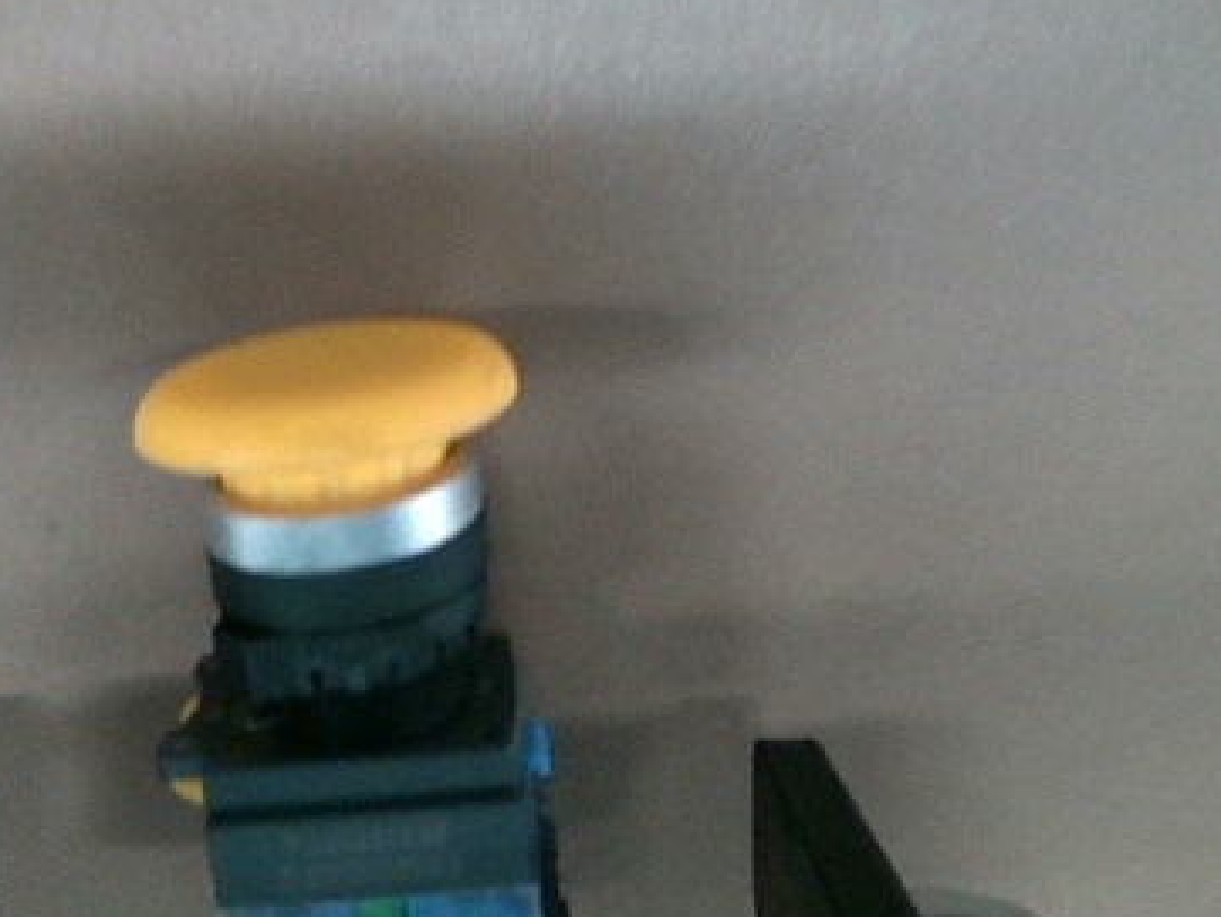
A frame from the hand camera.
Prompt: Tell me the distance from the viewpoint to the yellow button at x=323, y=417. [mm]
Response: 128 mm

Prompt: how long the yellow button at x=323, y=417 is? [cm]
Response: 3.8 cm

